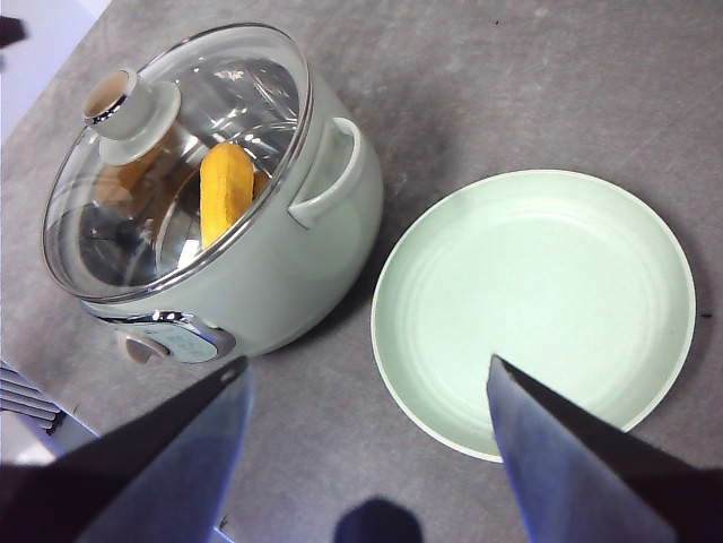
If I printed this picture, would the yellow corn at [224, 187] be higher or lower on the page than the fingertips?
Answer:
Higher.
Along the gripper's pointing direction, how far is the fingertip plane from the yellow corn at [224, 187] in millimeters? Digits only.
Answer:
290
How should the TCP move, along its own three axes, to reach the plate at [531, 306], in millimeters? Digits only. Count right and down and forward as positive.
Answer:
[108, 73, 194]
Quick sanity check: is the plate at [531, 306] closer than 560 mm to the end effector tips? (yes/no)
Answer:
Yes.
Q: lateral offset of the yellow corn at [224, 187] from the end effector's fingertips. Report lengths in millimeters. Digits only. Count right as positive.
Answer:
-117
